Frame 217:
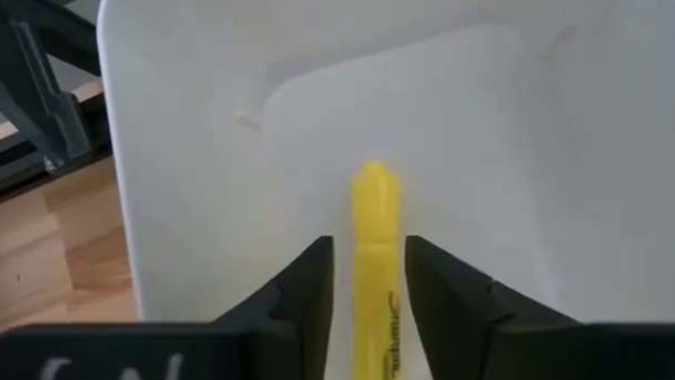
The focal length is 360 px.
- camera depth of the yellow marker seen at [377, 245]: 11.6 cm.
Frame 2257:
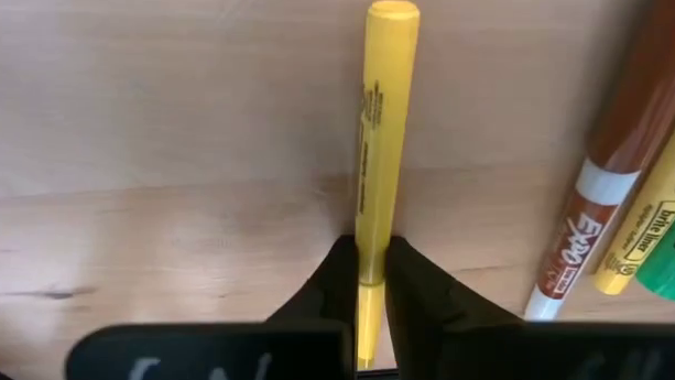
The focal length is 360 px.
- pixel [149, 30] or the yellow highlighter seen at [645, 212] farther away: The yellow highlighter seen at [645, 212].
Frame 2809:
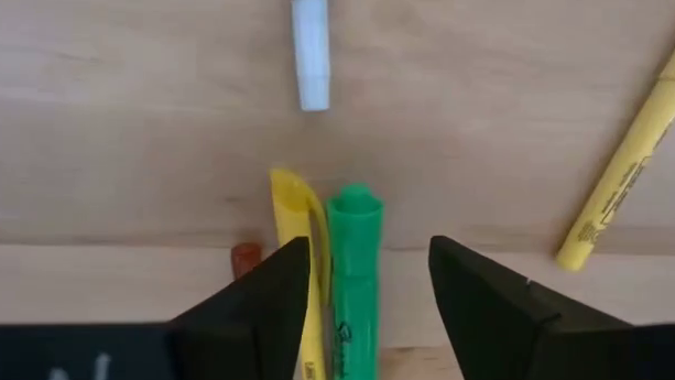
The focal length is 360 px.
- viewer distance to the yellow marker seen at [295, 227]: 11.6 cm.
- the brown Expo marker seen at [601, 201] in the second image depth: 7.6 cm.
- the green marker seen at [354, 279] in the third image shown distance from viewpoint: 12.2 cm.
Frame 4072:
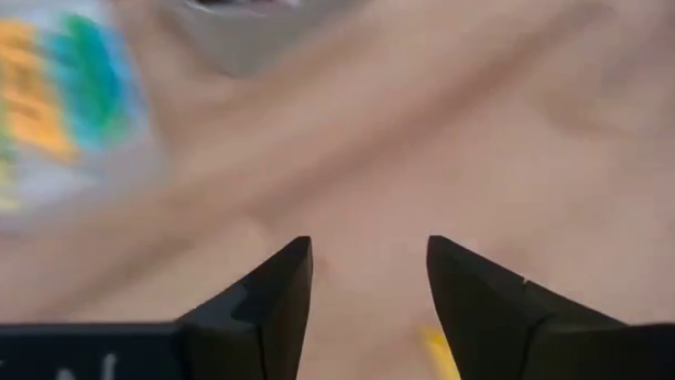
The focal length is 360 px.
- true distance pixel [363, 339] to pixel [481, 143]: 18.8 cm.
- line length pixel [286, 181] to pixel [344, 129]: 6.5 cm.
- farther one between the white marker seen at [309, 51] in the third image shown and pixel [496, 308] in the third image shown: The white marker seen at [309, 51] in the third image shown.
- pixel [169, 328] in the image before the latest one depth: 3.5 cm.
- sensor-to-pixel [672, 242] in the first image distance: 12.8 cm.
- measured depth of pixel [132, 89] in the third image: 10.8 cm.
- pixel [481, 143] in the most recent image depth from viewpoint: 30.5 cm.
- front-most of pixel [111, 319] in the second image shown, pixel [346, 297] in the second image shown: Pixel [346, 297] in the second image shown.
